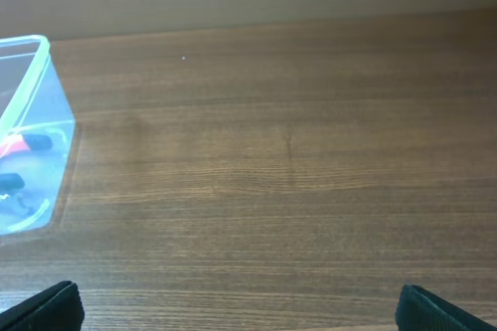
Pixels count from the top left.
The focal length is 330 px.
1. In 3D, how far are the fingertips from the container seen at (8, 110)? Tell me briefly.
approx 24.3 cm
